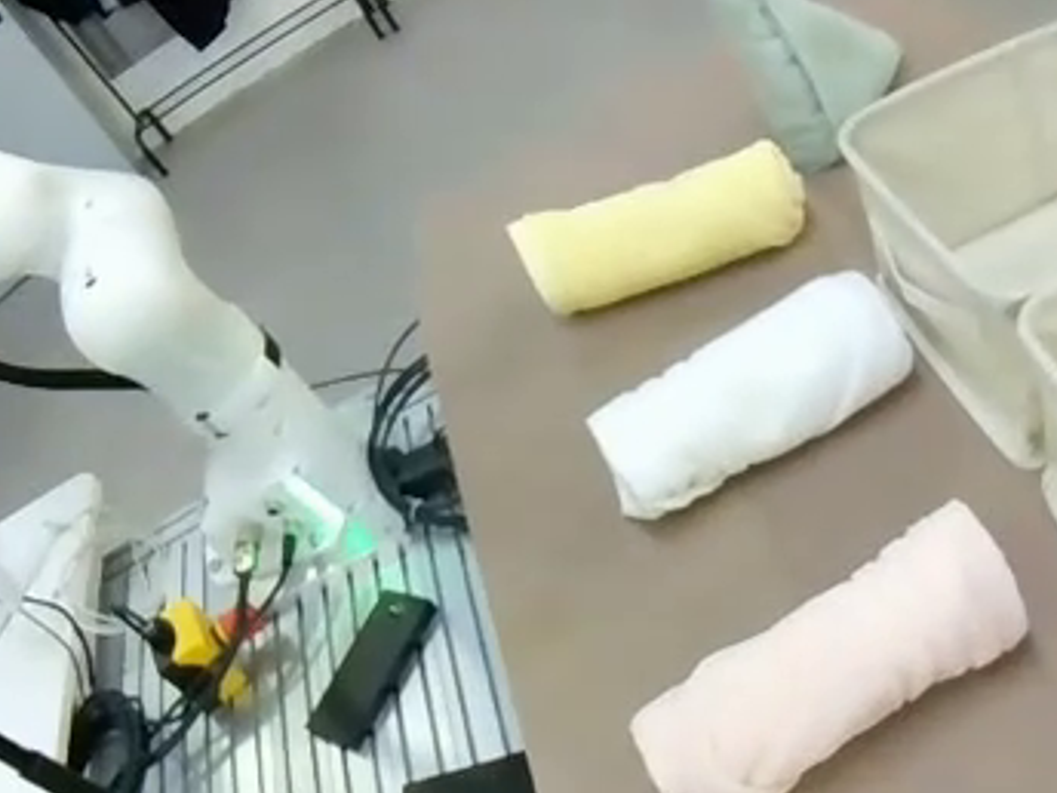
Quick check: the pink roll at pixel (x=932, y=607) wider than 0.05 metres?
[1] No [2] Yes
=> 2
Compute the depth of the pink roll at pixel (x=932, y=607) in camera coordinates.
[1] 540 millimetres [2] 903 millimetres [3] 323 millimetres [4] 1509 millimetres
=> 1
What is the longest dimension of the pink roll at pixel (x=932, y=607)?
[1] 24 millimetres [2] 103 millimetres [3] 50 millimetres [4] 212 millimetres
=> 4
